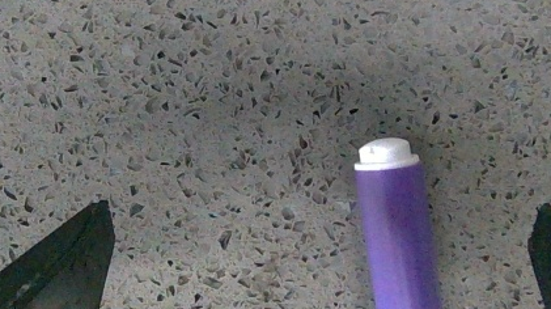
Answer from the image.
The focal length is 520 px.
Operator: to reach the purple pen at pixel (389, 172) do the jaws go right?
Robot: Yes.
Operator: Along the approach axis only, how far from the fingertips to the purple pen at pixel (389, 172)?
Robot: Approx. 0.7 in.
